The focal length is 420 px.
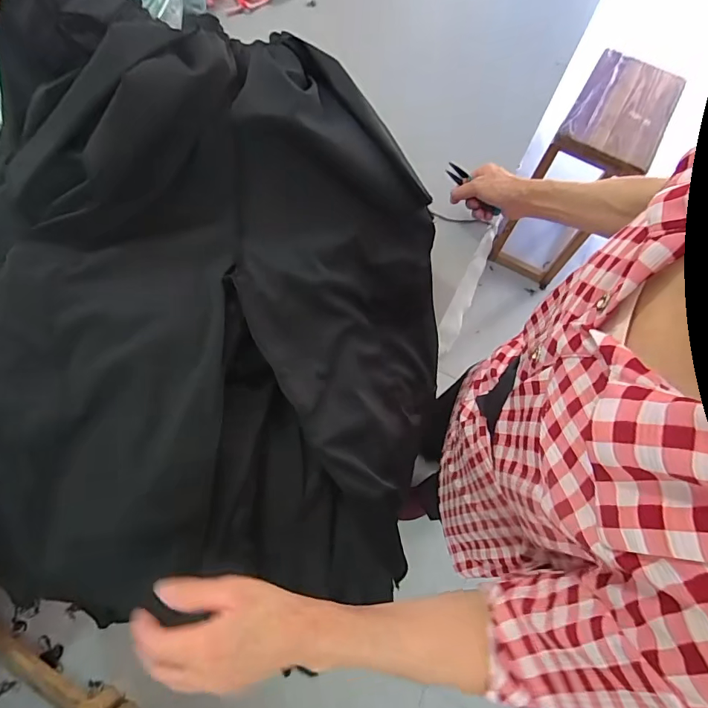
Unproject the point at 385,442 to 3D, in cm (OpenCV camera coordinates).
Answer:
(3.6, 10.1, 48.6)

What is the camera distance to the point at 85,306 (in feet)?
1.227

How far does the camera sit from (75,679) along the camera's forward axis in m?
1.019

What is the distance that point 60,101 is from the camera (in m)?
0.378

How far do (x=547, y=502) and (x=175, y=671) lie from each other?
274mm

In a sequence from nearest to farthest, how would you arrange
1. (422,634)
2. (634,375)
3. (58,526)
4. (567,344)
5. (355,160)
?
(634,375), (567,344), (422,634), (58,526), (355,160)

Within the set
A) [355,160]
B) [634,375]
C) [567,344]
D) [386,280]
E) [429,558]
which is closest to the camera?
[634,375]

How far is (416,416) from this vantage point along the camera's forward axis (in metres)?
0.549

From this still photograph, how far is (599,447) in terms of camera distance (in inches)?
7.92

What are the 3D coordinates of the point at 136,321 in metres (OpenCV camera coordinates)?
(-0.195, -0.029, 0.380)

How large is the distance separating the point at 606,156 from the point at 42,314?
3.949 feet

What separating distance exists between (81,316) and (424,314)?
0.380m

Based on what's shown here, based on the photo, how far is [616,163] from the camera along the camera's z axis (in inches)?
41.20

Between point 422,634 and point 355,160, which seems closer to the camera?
point 422,634

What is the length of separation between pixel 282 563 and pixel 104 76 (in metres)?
0.459

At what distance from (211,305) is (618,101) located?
49.10 inches

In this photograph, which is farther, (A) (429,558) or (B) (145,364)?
(A) (429,558)

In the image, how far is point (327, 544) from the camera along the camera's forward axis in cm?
42.7

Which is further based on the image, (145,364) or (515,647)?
(145,364)

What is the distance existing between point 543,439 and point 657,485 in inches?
3.40

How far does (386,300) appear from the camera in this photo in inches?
19.89

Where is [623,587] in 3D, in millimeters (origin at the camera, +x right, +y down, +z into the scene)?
(132, 114, 207)

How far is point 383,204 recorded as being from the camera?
457 millimetres
